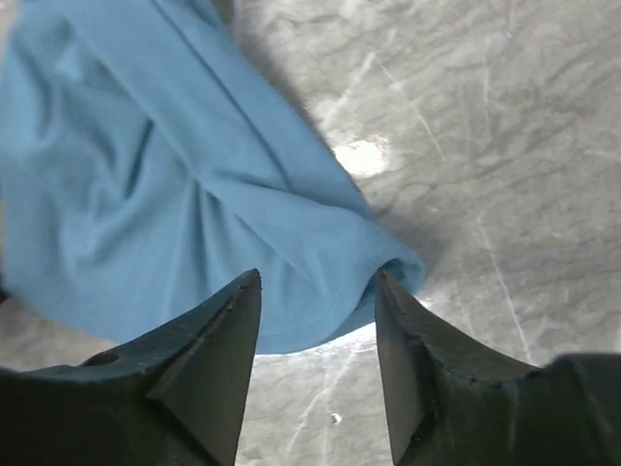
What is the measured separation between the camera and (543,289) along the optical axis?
20.4 centimetres

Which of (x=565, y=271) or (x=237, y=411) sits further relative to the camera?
(x=565, y=271)

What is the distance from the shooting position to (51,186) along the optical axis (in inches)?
12.53

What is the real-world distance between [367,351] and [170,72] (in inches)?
7.59

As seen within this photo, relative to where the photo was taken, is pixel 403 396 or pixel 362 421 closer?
pixel 403 396

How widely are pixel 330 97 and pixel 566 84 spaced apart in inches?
4.53

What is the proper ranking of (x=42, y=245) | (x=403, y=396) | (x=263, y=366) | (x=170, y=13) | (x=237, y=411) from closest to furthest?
1. (x=403, y=396)
2. (x=237, y=411)
3. (x=170, y=13)
4. (x=263, y=366)
5. (x=42, y=245)

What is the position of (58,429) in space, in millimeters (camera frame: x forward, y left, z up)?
(49, 28, -22)

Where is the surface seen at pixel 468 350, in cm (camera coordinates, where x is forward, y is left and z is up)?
(8.0, -3.0, -2.2)

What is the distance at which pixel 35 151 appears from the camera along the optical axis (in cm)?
28.0

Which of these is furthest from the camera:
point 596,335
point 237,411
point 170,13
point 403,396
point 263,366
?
point 263,366

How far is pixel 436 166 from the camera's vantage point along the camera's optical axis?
217mm

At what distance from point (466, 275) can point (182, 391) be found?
174mm

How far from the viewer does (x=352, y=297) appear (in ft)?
0.715

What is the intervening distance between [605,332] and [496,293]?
0.051 metres

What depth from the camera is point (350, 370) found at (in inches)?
9.83

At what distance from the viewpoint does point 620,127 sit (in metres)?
0.184

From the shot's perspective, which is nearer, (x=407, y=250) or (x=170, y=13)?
(x=407, y=250)

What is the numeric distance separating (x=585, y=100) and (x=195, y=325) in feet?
0.631

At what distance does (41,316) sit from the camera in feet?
1.151

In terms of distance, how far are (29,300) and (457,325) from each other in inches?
12.85

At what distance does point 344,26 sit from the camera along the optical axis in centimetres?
22.8

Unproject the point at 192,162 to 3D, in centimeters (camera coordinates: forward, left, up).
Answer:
(25.5, 6.8, 4.1)
